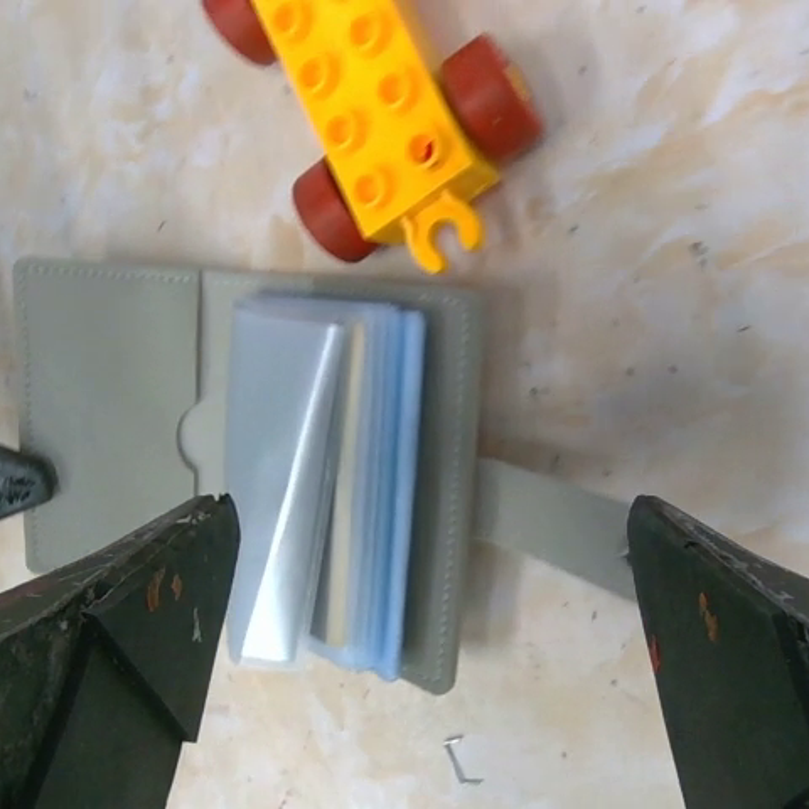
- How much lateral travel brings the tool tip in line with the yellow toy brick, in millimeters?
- Left: 2 millimetres
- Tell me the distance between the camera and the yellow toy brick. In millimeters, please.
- 165 millimetres
